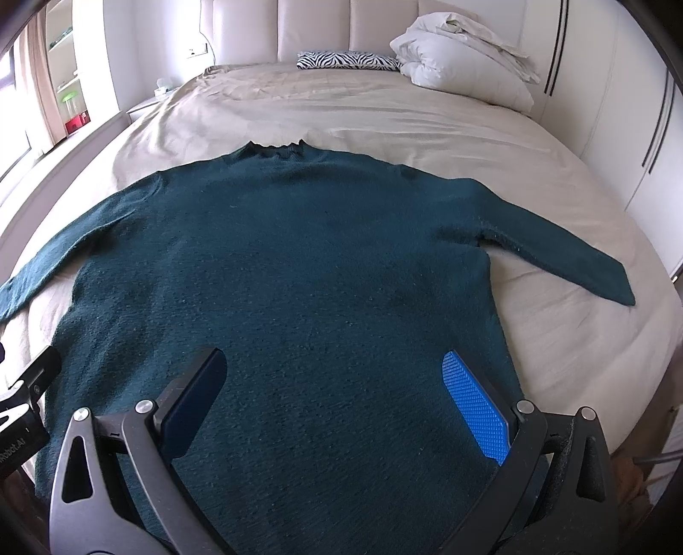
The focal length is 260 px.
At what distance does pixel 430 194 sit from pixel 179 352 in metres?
0.350

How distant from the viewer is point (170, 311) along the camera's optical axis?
0.210 m

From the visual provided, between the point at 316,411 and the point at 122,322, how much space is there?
0.667ft

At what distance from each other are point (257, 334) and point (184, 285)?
95mm

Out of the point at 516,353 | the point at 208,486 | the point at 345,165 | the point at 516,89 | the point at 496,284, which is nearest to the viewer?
the point at 208,486

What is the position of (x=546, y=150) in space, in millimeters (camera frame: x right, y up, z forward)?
(717, 437, 611)

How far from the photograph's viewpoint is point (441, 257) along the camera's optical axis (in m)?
0.265

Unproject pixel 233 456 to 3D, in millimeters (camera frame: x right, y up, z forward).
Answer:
(-70, -122, 144)

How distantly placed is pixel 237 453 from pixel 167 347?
10.7 centimetres

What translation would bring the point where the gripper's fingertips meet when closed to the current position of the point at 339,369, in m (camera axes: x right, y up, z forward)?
(0.002, -0.031, 0.062)

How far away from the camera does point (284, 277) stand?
241 mm

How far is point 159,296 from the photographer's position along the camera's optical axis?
0.219 m

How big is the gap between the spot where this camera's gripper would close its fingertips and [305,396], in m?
0.071

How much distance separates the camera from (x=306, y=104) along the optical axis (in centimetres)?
61.4

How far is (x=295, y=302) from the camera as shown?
0.225 m

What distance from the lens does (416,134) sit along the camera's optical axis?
0.505m

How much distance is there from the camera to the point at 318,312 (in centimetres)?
22.0

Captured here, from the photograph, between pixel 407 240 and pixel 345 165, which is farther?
pixel 345 165

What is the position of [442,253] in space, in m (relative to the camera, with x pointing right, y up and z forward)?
(0.114, 0.027, 0.268)

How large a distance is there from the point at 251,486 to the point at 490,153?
70.0 centimetres

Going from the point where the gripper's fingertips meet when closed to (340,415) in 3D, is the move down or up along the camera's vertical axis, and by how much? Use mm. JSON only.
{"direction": "down", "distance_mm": 59}

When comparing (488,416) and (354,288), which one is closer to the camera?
(488,416)

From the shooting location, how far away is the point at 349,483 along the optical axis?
13.8 cm

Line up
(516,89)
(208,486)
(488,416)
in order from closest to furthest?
1. (488,416)
2. (208,486)
3. (516,89)

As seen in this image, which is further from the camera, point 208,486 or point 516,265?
point 516,265

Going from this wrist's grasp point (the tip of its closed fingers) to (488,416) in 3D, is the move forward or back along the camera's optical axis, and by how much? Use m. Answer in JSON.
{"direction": "back", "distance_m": 0.062}

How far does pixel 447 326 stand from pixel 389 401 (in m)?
0.086
